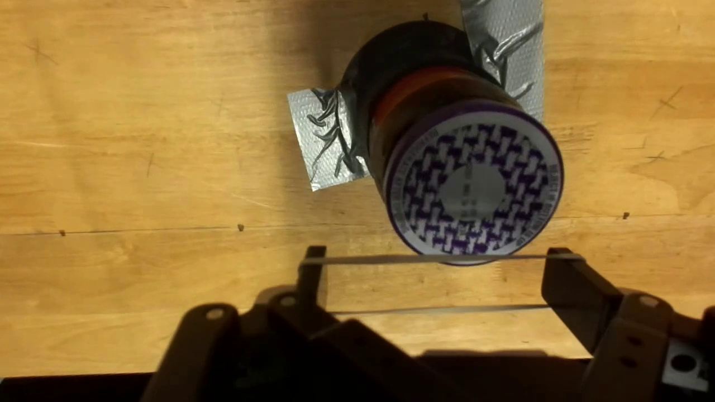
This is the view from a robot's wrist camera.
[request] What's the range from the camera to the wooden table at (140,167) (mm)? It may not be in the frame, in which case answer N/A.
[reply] 287
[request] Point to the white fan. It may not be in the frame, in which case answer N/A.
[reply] N/A
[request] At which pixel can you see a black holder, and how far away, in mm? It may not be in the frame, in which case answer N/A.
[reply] (408,47), 231 mm
